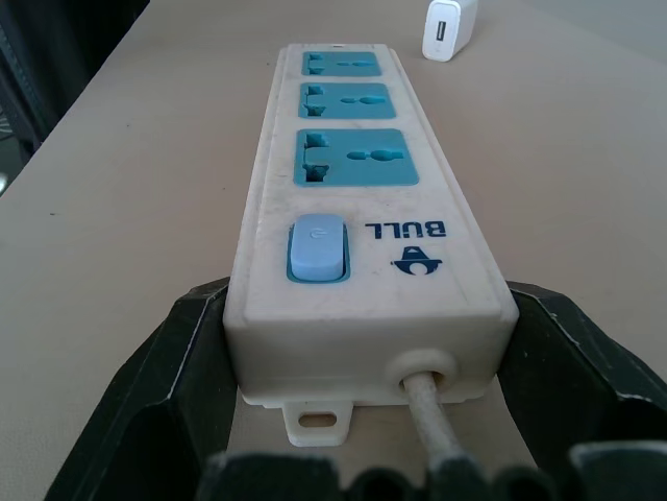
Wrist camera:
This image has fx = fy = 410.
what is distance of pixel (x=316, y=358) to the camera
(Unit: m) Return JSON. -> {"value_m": 0.079}
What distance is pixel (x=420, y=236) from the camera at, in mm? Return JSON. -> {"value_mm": 90}
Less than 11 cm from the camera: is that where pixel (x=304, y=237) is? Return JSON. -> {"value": true}
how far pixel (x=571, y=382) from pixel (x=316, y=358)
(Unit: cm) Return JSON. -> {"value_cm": 4.3}
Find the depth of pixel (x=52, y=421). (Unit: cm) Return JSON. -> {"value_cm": 9.7}
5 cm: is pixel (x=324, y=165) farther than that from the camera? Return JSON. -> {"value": true}
